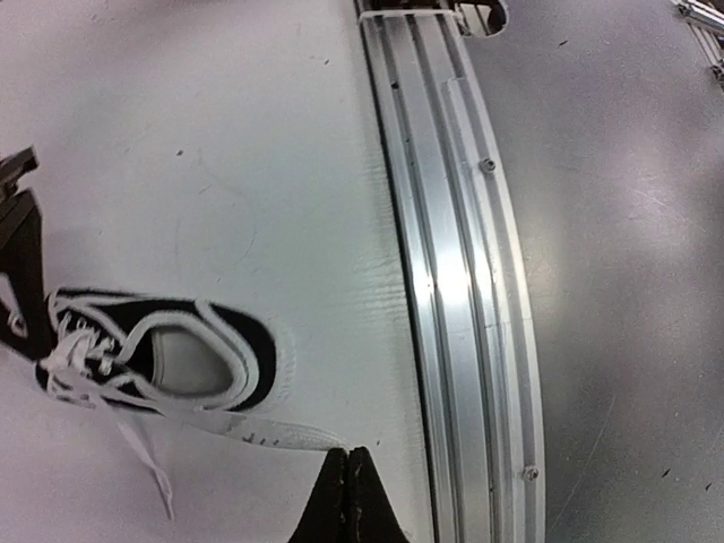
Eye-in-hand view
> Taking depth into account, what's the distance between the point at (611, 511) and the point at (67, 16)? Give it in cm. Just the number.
79.2
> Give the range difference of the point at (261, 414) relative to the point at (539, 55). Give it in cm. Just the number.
-4.7
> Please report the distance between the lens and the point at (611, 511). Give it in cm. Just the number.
24.1
